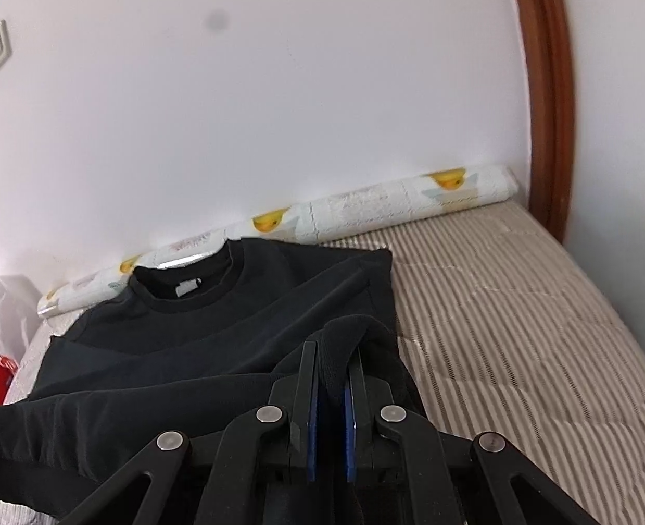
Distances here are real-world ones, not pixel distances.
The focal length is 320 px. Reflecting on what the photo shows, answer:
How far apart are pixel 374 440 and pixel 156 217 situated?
18.72 inches

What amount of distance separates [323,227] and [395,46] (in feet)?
0.828

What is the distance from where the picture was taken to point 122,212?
1.432 feet

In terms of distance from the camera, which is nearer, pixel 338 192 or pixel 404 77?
pixel 404 77

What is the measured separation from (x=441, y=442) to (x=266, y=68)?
0.398 metres

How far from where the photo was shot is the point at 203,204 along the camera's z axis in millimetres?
440

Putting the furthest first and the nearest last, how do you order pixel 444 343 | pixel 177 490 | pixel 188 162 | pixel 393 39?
pixel 188 162, pixel 393 39, pixel 444 343, pixel 177 490

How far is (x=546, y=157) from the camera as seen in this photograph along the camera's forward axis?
0.381 meters

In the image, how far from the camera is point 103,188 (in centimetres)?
41.3

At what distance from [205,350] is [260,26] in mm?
360

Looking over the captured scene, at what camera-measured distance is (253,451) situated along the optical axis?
6.2 centimetres

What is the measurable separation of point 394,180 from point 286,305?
24.3cm

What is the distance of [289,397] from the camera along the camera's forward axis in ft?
0.282

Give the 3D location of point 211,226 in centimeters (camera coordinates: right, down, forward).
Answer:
(-16.5, -5.4, 45.6)

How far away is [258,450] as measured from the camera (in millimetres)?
63

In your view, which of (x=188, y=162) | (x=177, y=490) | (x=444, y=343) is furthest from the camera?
(x=188, y=162)

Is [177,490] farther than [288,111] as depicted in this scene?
No

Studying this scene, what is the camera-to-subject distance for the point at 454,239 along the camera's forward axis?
36.2 cm

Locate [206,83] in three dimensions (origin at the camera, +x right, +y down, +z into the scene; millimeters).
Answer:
(-145, -223, 337)

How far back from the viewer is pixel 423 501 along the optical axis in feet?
0.154

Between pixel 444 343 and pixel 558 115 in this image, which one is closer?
pixel 444 343

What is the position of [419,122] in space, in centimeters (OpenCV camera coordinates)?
(13.0, -18.8, 38.8)

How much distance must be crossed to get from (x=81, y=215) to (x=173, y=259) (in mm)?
210
